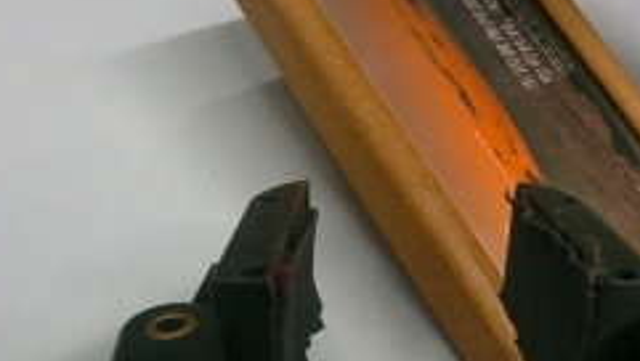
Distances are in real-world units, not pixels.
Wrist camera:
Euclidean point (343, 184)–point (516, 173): 5.9 centimetres.
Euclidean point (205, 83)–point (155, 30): 3.5 centimetres.
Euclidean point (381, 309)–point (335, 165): 5.7 centimetres.
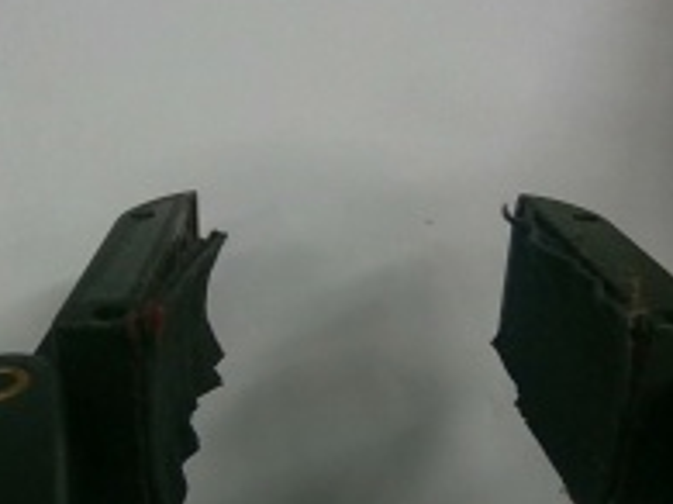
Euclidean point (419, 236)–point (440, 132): 2.4 centimetres.
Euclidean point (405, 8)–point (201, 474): 10.7 centimetres.
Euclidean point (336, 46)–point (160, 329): 9.8 centimetres.
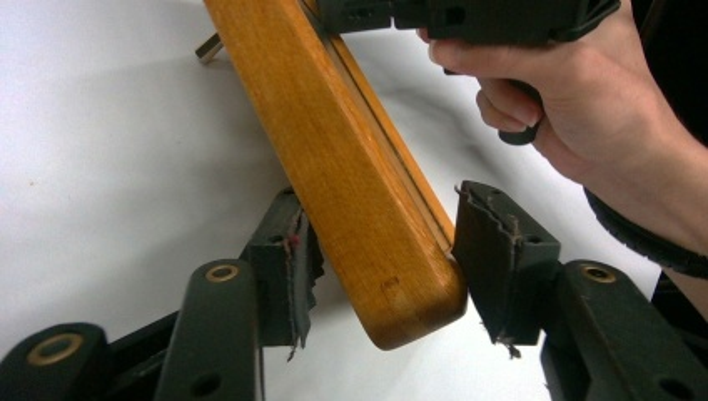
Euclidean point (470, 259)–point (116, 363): 7.8 centimetres.
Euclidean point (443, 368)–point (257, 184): 11.8 centimetres.
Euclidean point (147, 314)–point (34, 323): 2.9 centimetres.
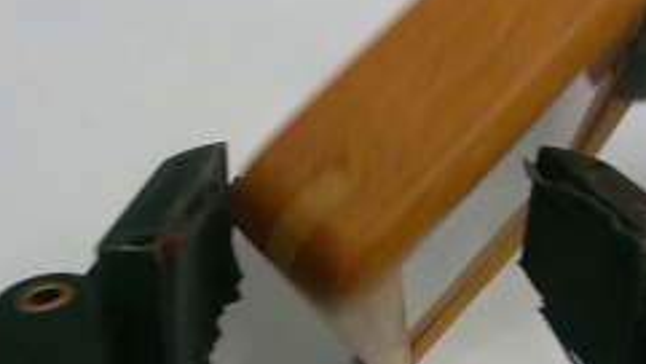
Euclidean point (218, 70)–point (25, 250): 14.3 centimetres.
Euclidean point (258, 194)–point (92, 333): 3.3 centimetres.
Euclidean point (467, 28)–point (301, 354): 15.9 centimetres.
